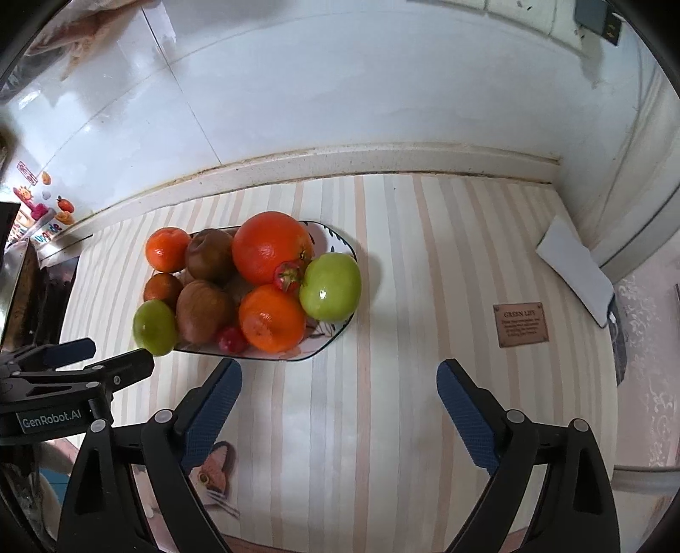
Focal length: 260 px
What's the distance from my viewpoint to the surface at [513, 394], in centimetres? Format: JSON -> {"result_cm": 21.6}
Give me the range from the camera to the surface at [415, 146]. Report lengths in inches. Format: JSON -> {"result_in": 12.4}
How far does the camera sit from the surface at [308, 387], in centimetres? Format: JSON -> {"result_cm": 24.9}
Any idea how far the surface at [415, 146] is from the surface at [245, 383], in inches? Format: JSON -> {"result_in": 14.3}
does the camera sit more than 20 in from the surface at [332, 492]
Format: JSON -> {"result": false}
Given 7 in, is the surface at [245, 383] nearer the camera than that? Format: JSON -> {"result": false}
